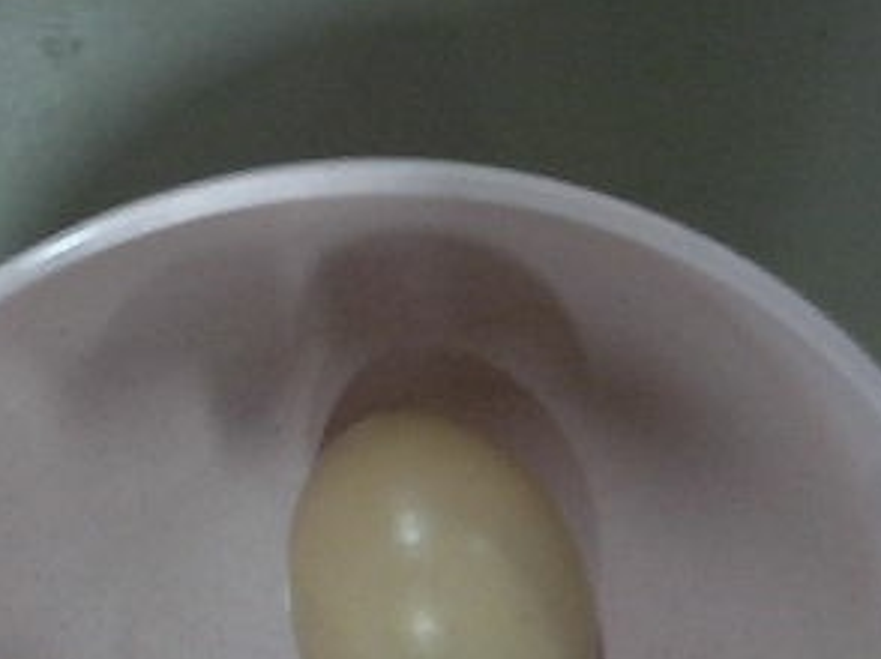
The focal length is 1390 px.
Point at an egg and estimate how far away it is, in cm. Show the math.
Position in the image: (441, 594)
Endpoints: (300, 654), (578, 561)
Apparent size = √((578 − 300)² + (654 − 561)²) = 293 px
Physical size ≈ 4.2 cm
Distance = focal length × physical size / apparent size = 1390 × 4.2 / 293 = 19.9 cm
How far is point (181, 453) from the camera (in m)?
0.211
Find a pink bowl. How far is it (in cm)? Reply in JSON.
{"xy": [55, 480], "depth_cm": 20.3}
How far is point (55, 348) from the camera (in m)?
0.193
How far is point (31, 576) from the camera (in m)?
0.205
